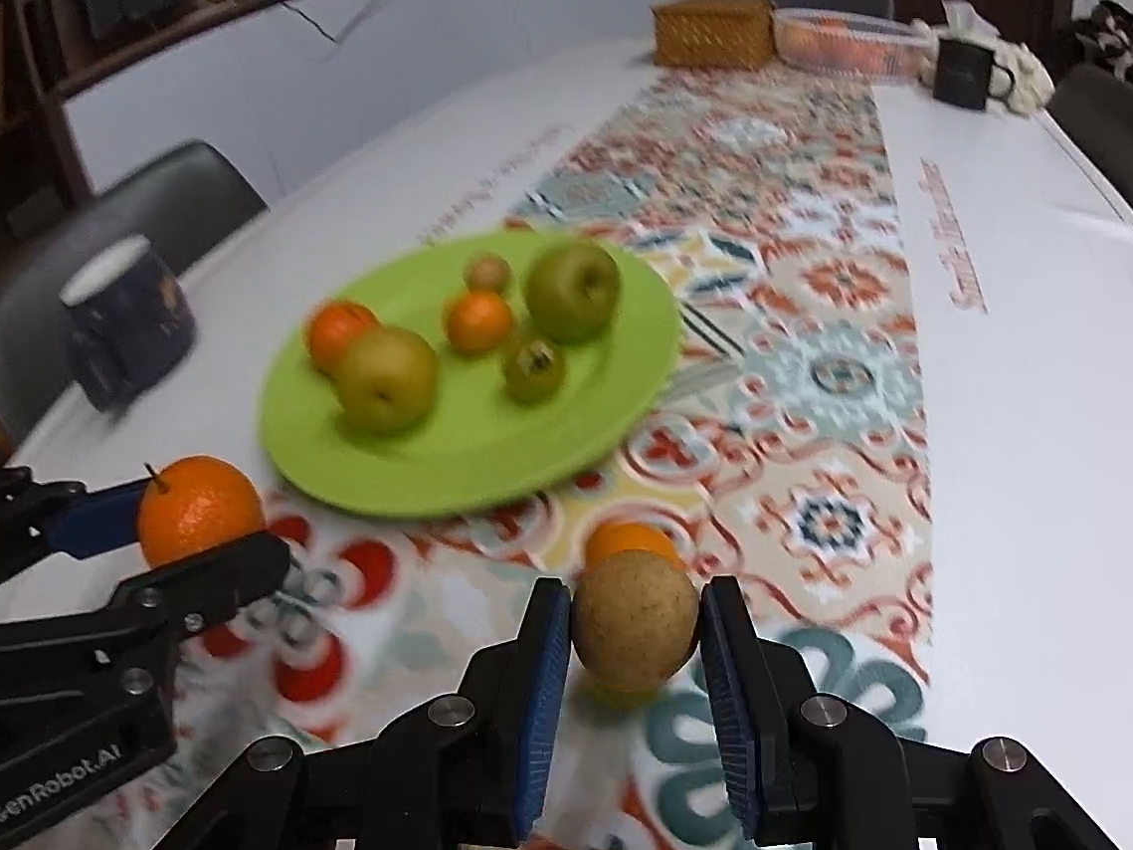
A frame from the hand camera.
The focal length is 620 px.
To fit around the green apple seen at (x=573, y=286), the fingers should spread 5 cm.
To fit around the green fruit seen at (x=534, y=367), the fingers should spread 3 cm.
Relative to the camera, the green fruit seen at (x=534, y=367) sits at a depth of 27 cm.
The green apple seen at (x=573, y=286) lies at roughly 29 cm from the camera.
